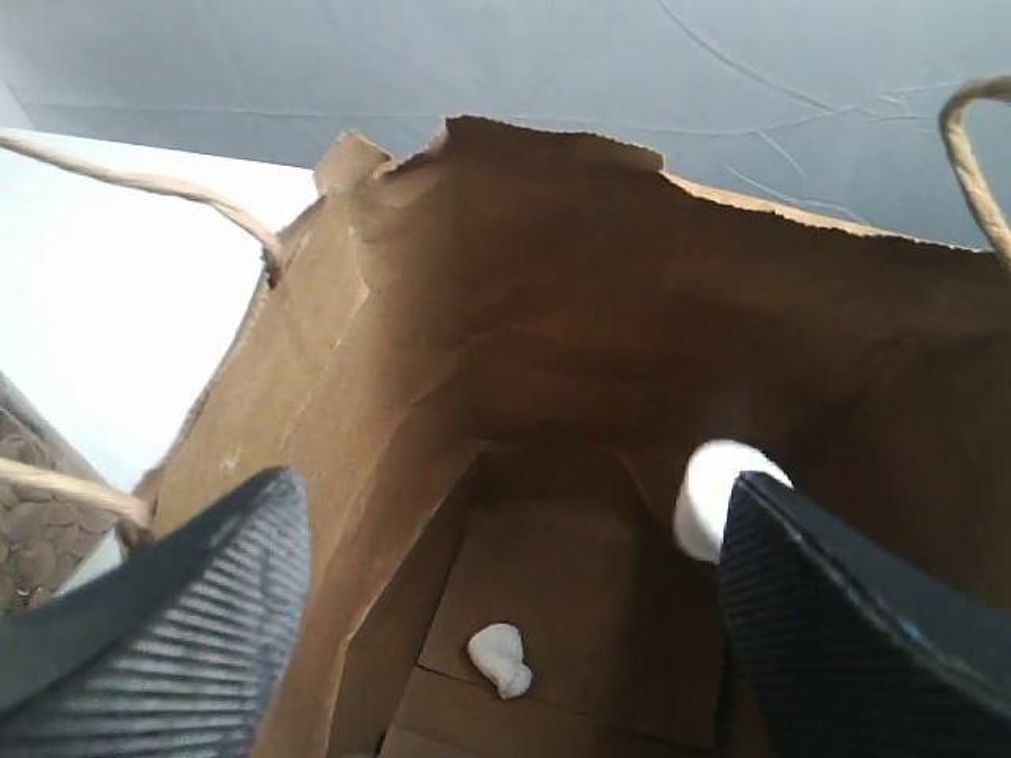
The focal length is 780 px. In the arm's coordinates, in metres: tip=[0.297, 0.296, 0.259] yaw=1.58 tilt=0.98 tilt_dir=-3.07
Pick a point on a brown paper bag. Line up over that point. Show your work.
Brown paper bag: at (522, 363)
Where the gripper would land: below the picture
Gap right in the picture: about -0.005 m
Gap up in the picture: about 0.131 m
Picture right, in the arm's axes = (cos(yaw), sin(yaw)) = (cos(1.58), sin(1.58)) = (-0.009, 1.000)
Picture up, in the arm's axes = (-sin(yaw), cos(yaw)) = (-1.000, -0.009)
Move = gap right * picture right + gap up * picture up = -0.005 * (-0.009, 1.000) + 0.131 * (-1.000, -0.009) = (-0.131, -0.006) m
Goal = tip + move = (0.297, 0.296) + (-0.131, -0.006) = (0.166, 0.290) m
Distance to move = sqrt((-0.131)^2 + (-0.006)^2) = 0.131 m
Lined up before the move (within 0.02 m)? 0.131 >= 0.02, so no
